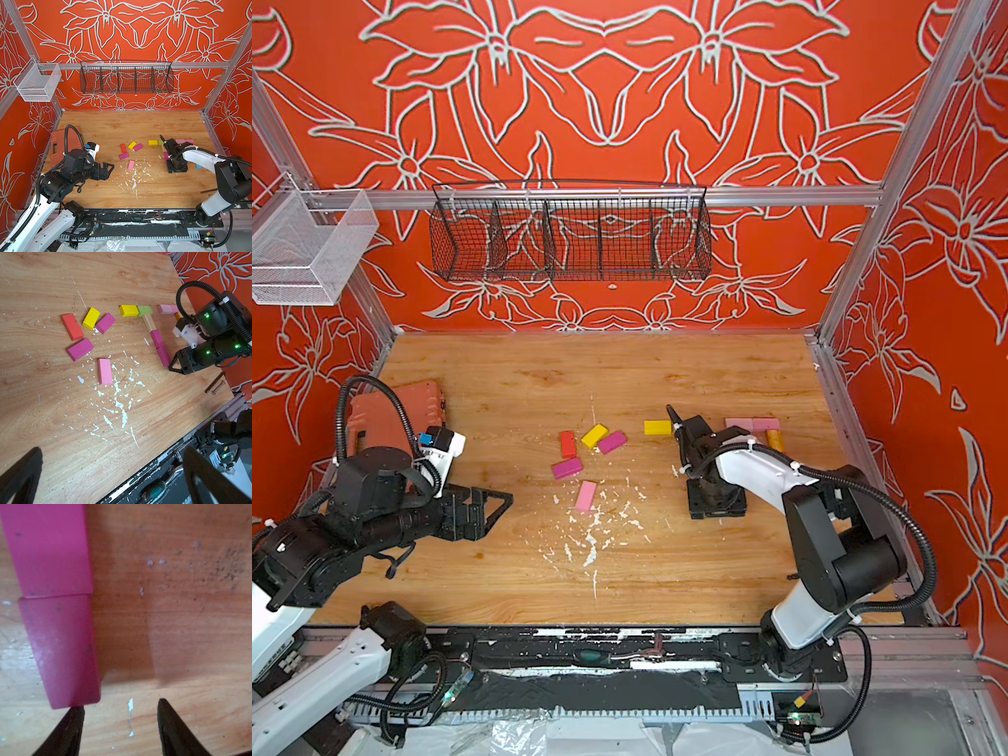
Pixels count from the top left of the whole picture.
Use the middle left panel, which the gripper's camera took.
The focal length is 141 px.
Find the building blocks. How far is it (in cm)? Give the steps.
Position in the image: (80, 348)
Edges: (69, 356), (90, 342)
Size in pixels = √((90 - 69)² + (356 - 342)²) = 25 px
True size ≈ 6.2 cm
Distance = focal length · true size / size in pixels = 141 · 6.2 / 25 = 35.0 cm
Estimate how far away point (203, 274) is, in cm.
68.2
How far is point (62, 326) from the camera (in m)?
0.344
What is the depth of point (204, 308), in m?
0.297
